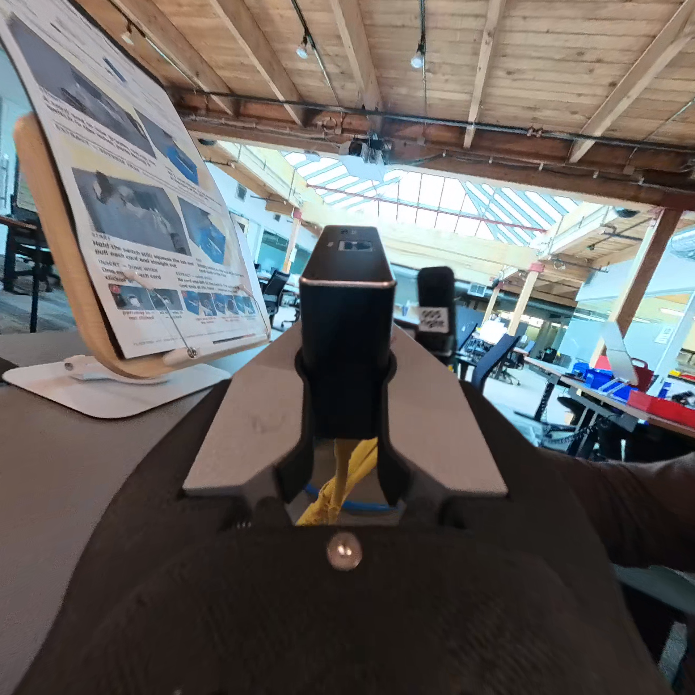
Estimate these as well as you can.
Question: hey which is further back, the instruction sheet at (x=124, y=240) or the black switch at (x=346, y=323)
Answer: Ranking the instruction sheet at (x=124, y=240) and the black switch at (x=346, y=323) by depth, the farther comes out as the instruction sheet.

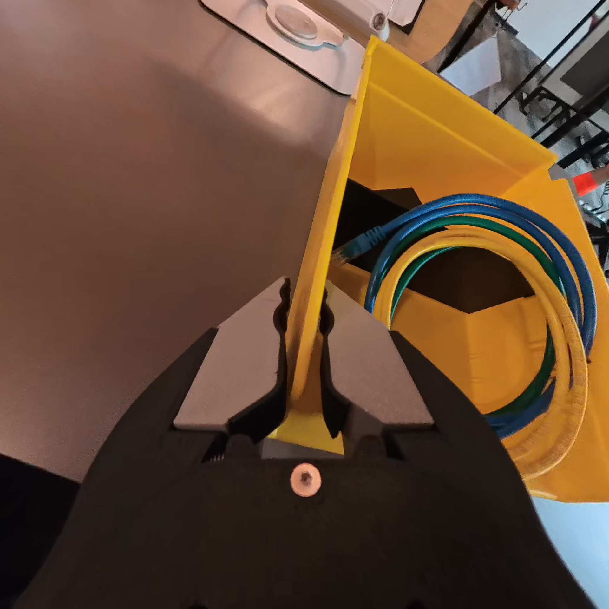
Question: hey which is further back, the yellow bin at (x=428, y=132) or the sign stand at (x=296, y=29)
Answer: Ranking the yellow bin at (x=428, y=132) and the sign stand at (x=296, y=29) by depth, the farther comes out as the sign stand.

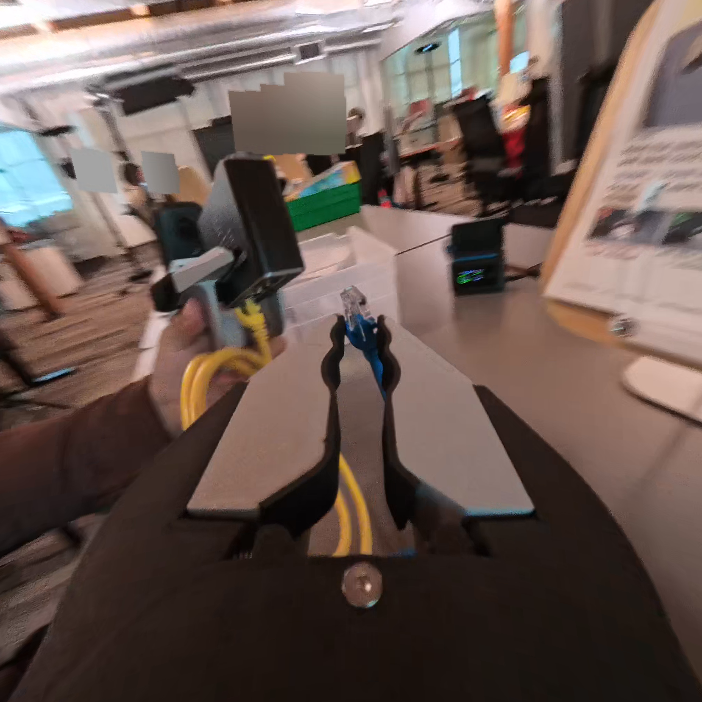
Question: hey which is further back, the lit screen at (x=476, y=260) or point (x=238, y=436)
Answer: Ranking the lit screen at (x=476, y=260) and point (x=238, y=436) by depth, the farther comes out as the lit screen at (x=476, y=260).

